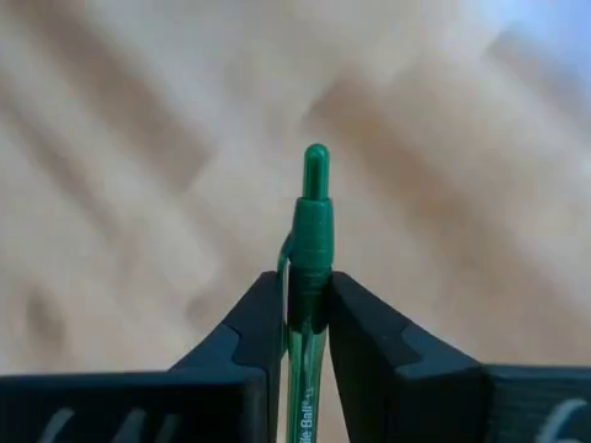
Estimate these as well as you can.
3D distance between the surface at (x=346, y=341) and the green pen located at (x=313, y=211) - 3.0 centimetres.
depth of the green pen located at (x=313, y=211) - 9.5 centimetres.
the surface at (x=40, y=80) distance from the surface at (x=250, y=254) - 17.0 centimetres.
depth of the surface at (x=250, y=254) - 22.0 centimetres.
the surface at (x=83, y=39) observed depth - 23.2 centimetres.
camera-to-surface at (x=346, y=341) distance - 8.3 centimetres.
